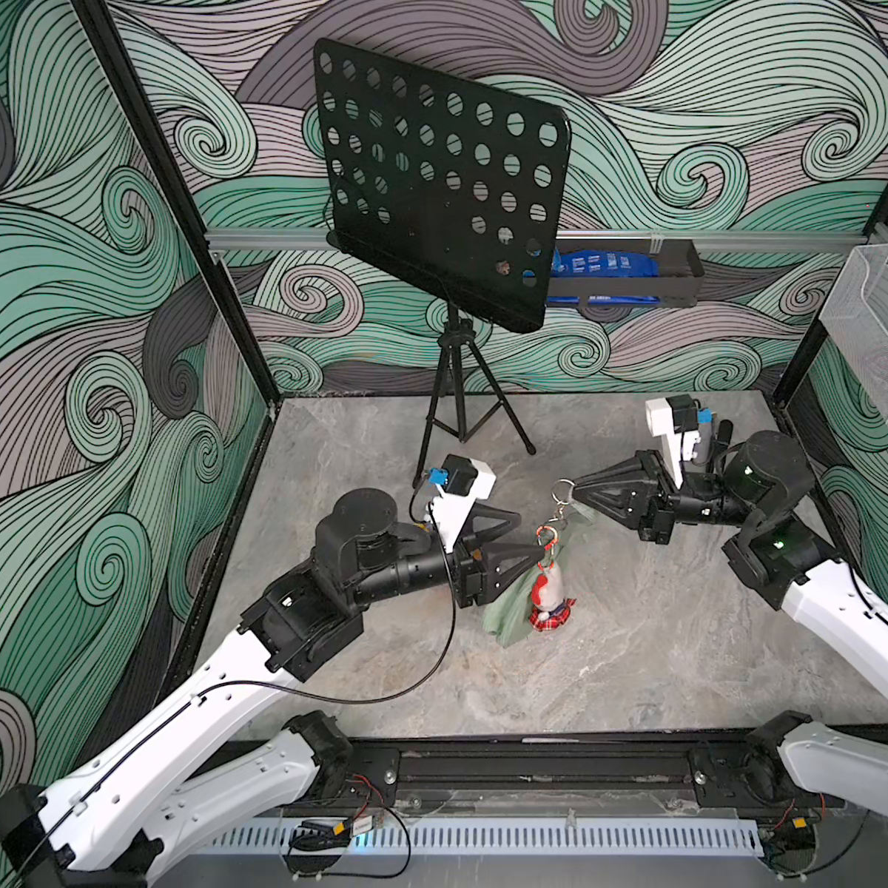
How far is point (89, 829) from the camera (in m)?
0.38
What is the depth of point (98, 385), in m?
0.74
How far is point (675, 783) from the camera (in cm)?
75.6
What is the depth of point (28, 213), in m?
0.64
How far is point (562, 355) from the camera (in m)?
1.21
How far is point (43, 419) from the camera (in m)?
0.66
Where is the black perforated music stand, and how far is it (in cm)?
(457, 188), 68.2 cm
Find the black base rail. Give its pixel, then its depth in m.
(644, 772), 0.759 m
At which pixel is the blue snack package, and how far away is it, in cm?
(581, 263), 93.8 cm
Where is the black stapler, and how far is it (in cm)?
(721, 439), 110.3 cm
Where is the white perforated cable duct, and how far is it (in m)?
(712, 835), 0.709 m
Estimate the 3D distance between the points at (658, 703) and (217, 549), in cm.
84.1
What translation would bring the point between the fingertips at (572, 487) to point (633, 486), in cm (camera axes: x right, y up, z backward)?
6.1, 0.3, 2.7
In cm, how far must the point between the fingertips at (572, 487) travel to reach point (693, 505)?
12.7
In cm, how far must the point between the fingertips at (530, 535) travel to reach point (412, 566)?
14.2
